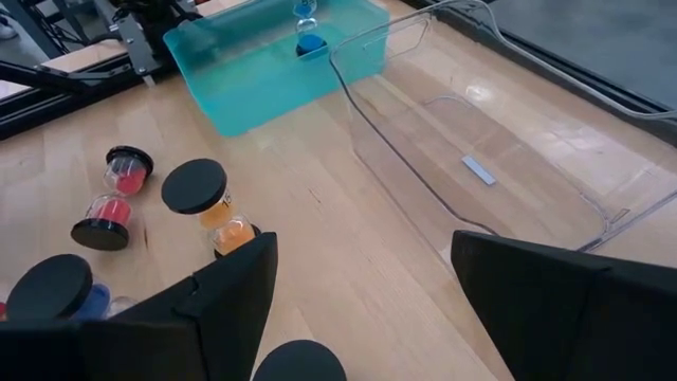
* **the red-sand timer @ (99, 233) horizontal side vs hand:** Left.
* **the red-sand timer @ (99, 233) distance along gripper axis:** 18.5 cm.
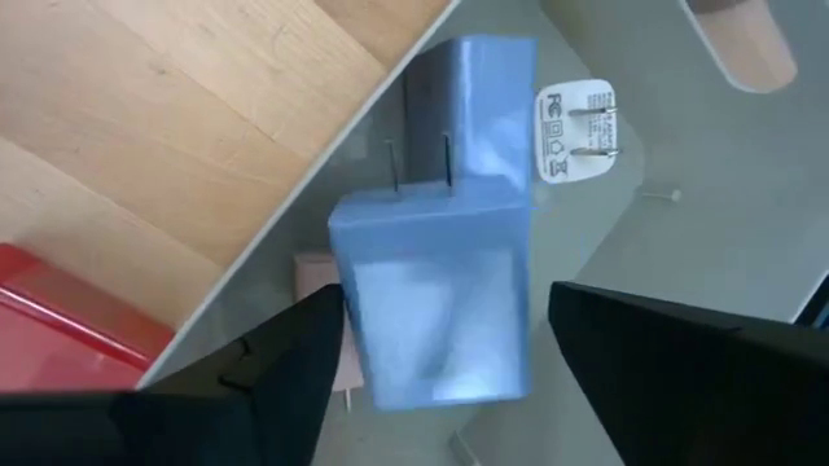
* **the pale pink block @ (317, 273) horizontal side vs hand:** Left.
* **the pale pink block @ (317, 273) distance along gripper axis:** 3.6 cm.
